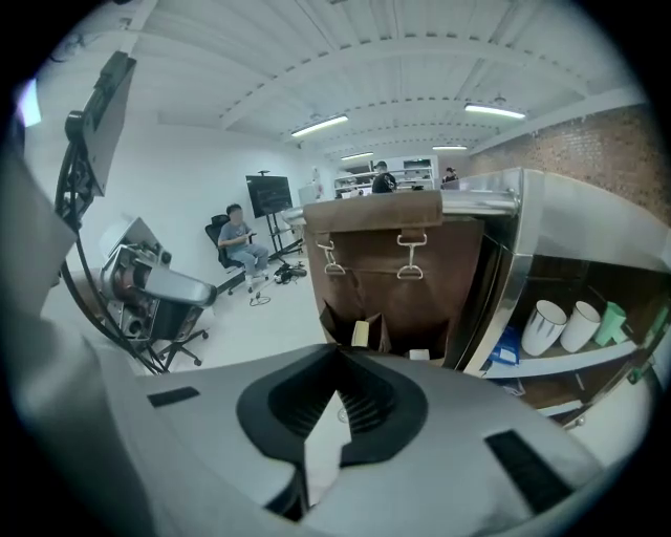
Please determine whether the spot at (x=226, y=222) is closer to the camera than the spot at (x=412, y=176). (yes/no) Yes.
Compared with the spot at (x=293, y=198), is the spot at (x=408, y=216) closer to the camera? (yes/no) Yes.
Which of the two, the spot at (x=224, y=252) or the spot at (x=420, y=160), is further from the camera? The spot at (x=420, y=160).
